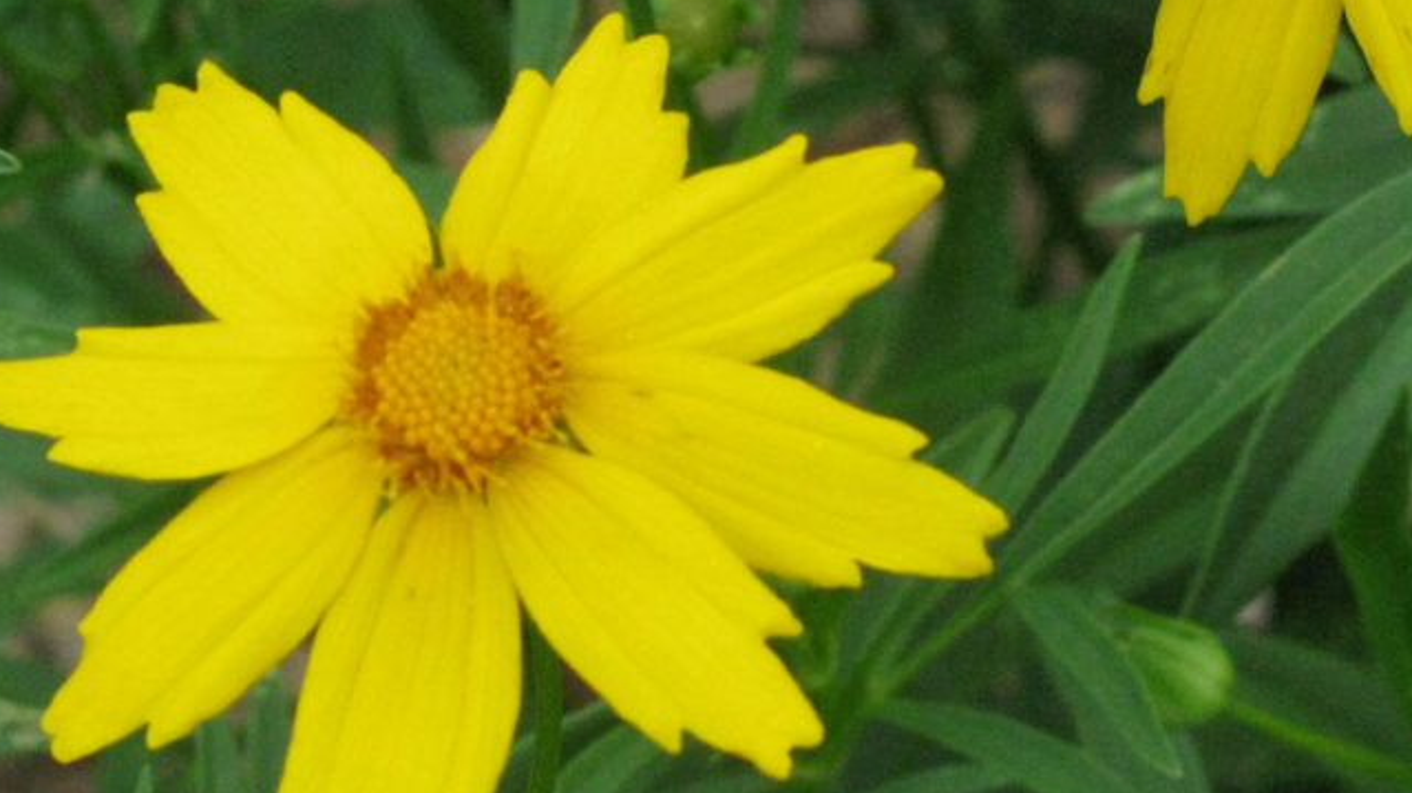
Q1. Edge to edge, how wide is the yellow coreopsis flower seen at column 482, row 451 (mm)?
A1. It's about 52mm across.

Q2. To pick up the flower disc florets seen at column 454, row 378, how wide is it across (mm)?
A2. 12mm, roughly.

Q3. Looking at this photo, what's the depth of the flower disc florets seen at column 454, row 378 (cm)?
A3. Looks like 22.7cm.

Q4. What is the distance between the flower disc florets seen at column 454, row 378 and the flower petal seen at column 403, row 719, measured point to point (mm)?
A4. The distance is about 19mm.

